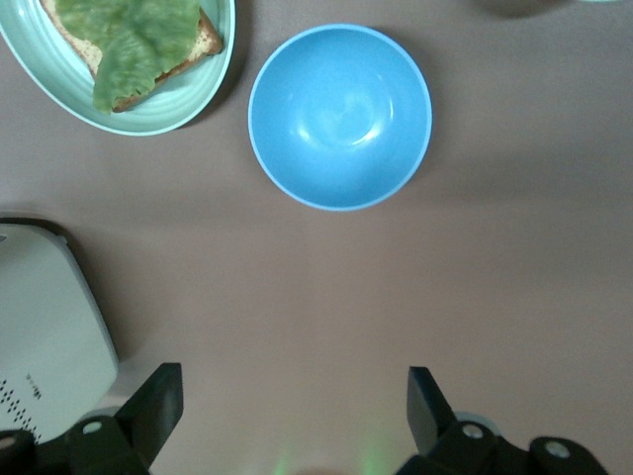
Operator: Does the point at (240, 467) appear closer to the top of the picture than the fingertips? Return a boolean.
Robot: False
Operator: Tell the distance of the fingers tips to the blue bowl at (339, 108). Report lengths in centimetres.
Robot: About 23 centimetres
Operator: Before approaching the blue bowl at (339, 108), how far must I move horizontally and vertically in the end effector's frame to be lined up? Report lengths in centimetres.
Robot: 3 centimetres to the right, then 16 centimetres up
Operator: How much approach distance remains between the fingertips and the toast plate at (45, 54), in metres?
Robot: About 0.18 metres
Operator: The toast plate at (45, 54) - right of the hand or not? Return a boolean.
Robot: False
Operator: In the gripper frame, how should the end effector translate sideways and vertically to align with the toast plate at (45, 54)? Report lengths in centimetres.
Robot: 22 centimetres to the left, then 21 centimetres up
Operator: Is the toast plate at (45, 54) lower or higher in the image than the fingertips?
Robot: Higher
